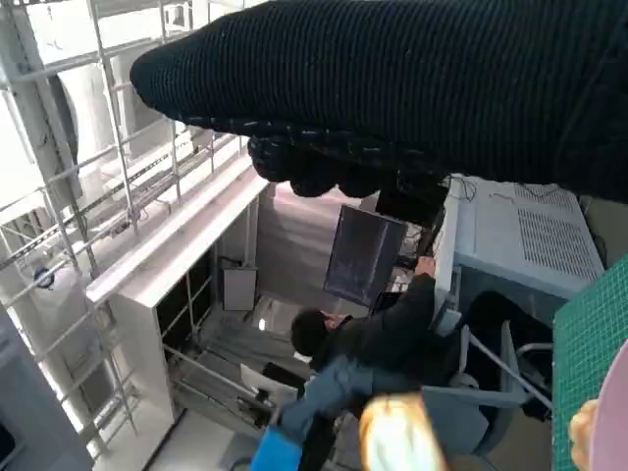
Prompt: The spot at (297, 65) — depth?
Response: approx. 2.7 in

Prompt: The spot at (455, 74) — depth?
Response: approx. 2.4 in

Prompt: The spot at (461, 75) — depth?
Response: approx. 2.4 in

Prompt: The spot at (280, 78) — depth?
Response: approx. 2.8 in

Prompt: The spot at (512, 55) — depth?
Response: approx. 2.3 in

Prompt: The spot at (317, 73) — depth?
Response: approx. 2.7 in

